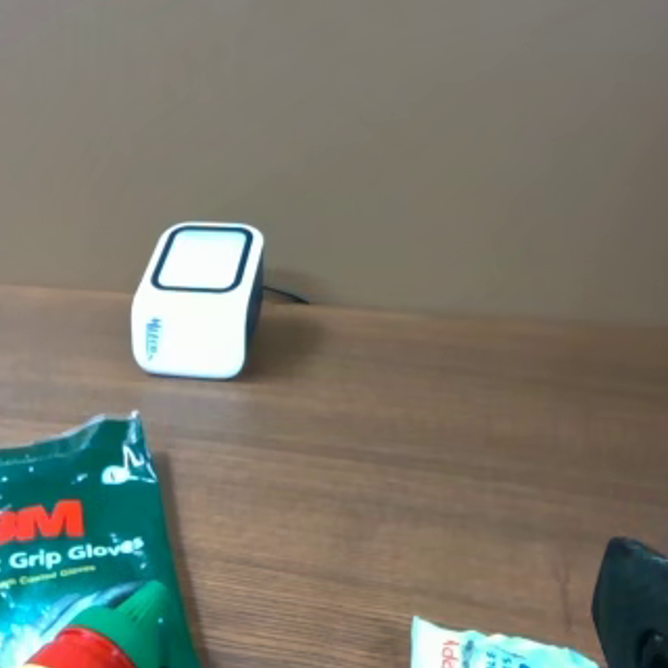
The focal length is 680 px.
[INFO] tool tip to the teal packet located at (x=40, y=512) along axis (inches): 8.3
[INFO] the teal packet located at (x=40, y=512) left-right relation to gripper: left
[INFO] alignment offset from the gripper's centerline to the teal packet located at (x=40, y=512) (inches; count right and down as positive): (-4.8, 6.7)
